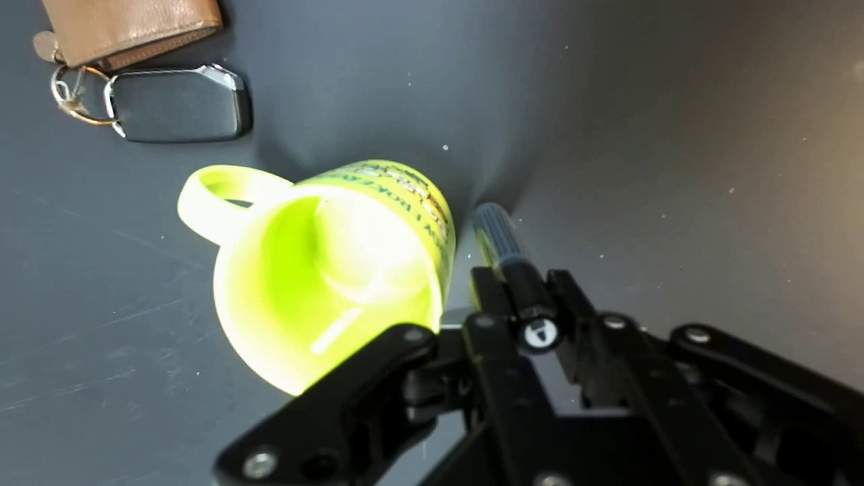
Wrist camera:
How wide is the dark key fob where the fingers would close on it? (Unit: cm) A rough figure will do. -> 4
How long do you think the dark key fob is? (Unit: cm) A rough figure will do. -> 7
how far away is the brown wallet at pixel (x=112, y=32) from the dark key fob at pixel (x=172, y=105)
(Unit: cm) A rough figure will do. -> 4
